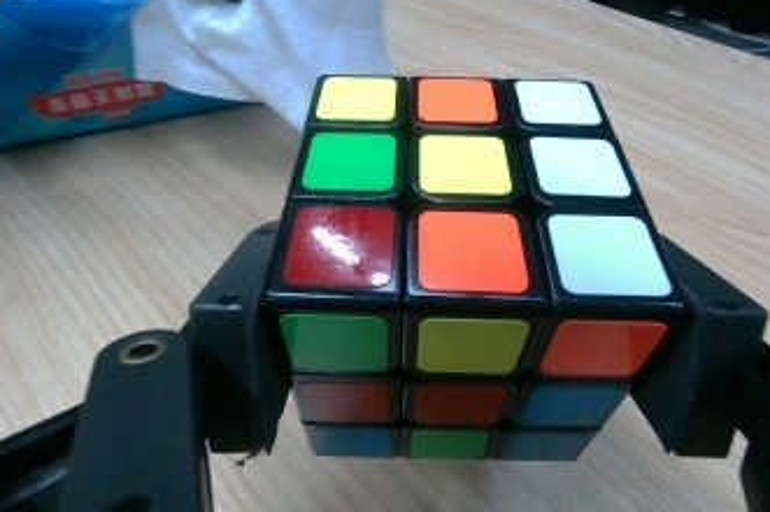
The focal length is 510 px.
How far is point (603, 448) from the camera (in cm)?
15.4
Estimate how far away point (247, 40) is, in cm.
15.9
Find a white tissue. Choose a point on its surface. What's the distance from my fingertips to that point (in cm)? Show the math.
Where the fingertips would meet: pixel (439, 261), depth ≈ 11.2 cm
White tissue: pixel (247, 52), depth ≈ 16.1 cm
Forward = object depth − fingertip depth = 16.1 − 11.2 = 4.9 cm
Right of the fingertips ≈ -5.7 cm
Down from the fingertips ≈ -6.4 cm
Straight-line distance = √(forward² + right² + down²) = √(4.9² + (-5.7)² + (-6.4)²) = 9.9 cm
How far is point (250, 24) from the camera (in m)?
0.156
